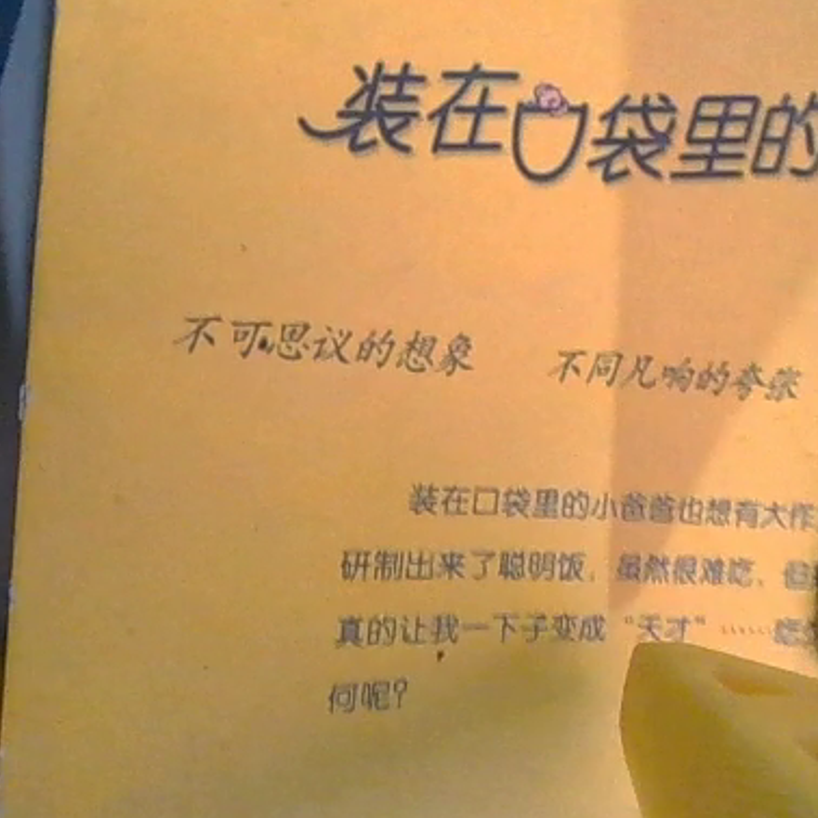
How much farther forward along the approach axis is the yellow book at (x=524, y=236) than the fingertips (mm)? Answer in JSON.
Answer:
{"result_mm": 22}
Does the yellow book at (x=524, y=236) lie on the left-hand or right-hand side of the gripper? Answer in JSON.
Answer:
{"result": "right"}
